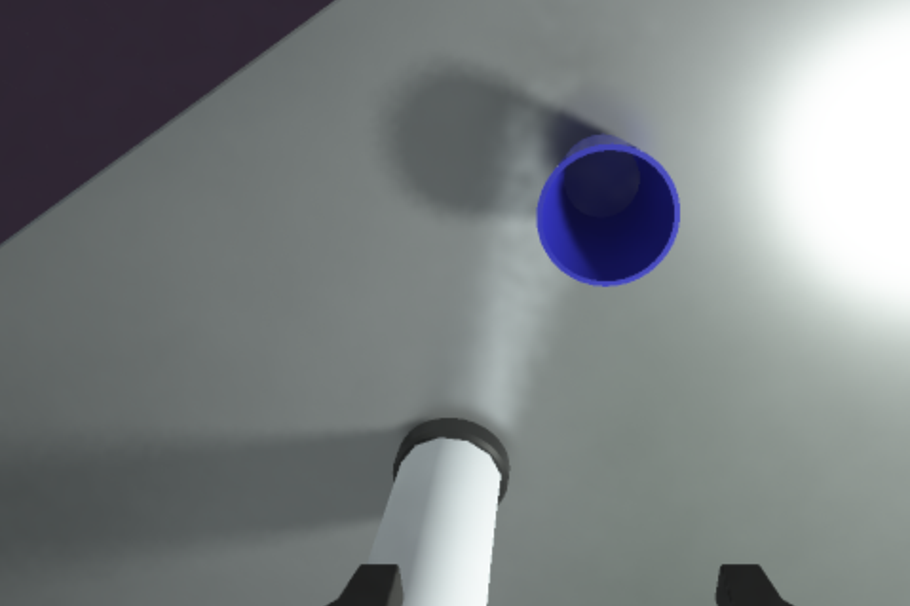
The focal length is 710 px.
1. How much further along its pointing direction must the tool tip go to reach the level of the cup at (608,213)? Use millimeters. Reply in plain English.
The fingertips would come level with the cup at (608,213) after a forward move of 356 millimeters.
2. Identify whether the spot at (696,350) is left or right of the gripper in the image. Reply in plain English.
To reach the spot at (696,350), the hand has to go right.
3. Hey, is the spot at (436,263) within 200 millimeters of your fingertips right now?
no
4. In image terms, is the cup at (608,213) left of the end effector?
no
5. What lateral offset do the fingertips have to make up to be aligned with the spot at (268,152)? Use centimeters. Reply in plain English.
In the left-right direction, the spot at (268,152) is displaced from the claw by 18.1 centimeters to the left.
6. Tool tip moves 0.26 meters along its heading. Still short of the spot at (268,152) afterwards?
yes
